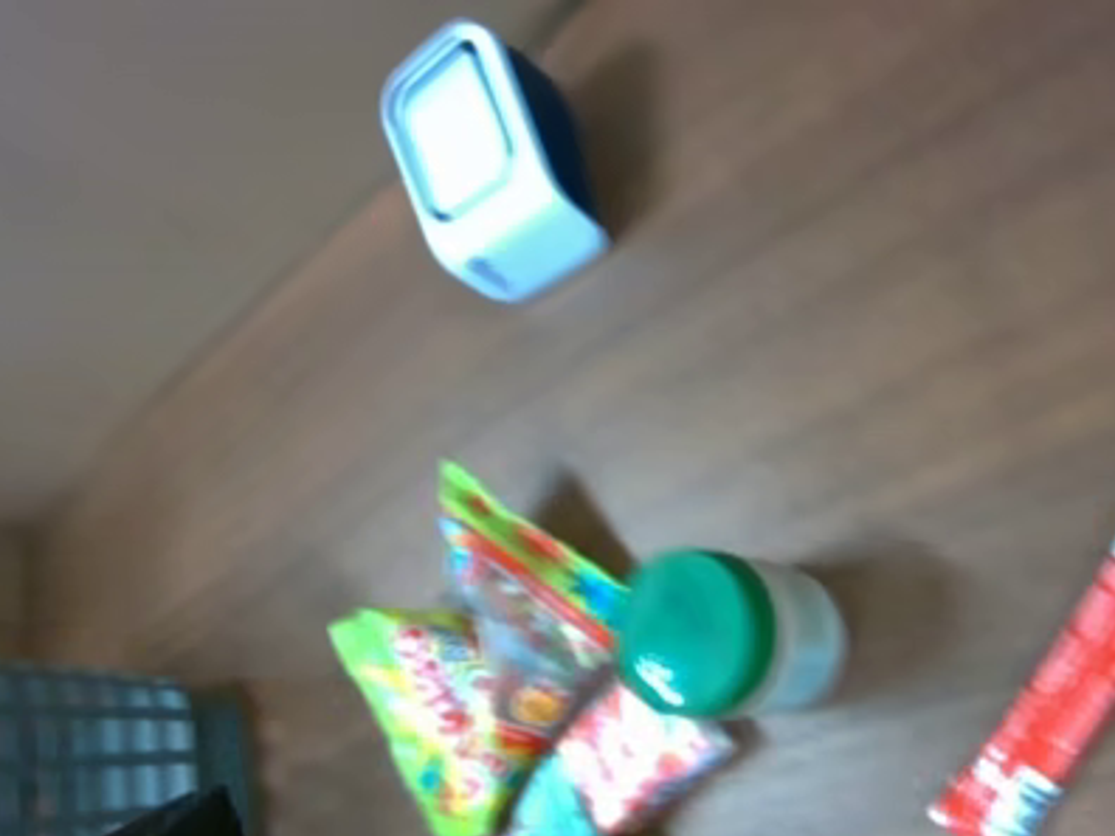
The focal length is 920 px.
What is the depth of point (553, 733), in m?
0.49
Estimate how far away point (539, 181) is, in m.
0.48
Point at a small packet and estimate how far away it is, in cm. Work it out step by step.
Pixel: (634, 750)
Edges: (598, 699), (674, 797)
Apparent size = √((674 - 598)² + (797 - 699)²) = 124 px
True size ≈ 5.8 cm
Distance from the camera = focal length × true size / apparent size = 920 × 5.8 / 124 = 43.0 cm
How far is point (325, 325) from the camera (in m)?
0.69
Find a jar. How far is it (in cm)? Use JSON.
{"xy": [727, 623], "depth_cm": 33.9}
